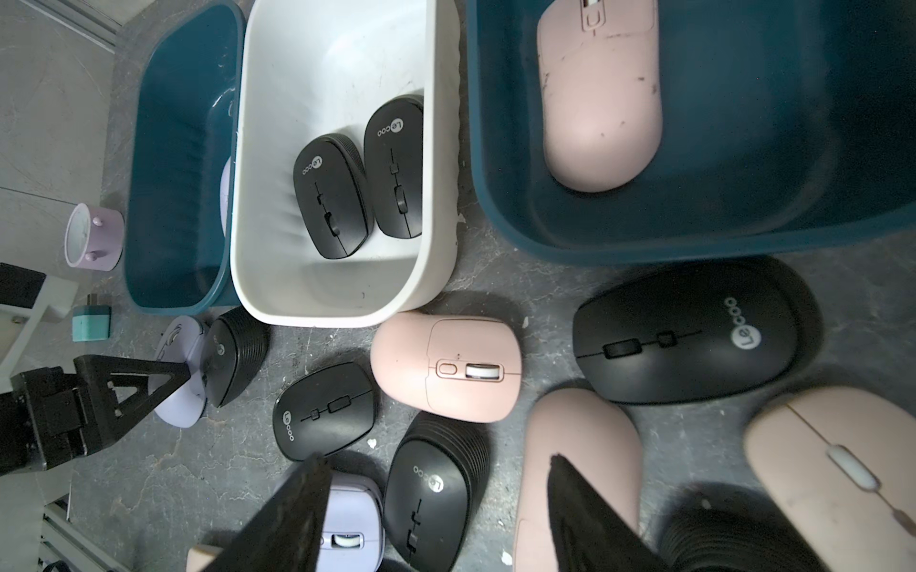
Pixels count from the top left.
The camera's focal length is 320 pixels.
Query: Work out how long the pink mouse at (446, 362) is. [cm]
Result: 9.9cm
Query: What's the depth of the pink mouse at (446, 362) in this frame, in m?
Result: 0.186m
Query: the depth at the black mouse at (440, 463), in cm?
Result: 18.8cm
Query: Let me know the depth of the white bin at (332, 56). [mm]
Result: 280mm
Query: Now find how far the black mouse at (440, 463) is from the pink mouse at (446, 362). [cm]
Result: 5.6cm
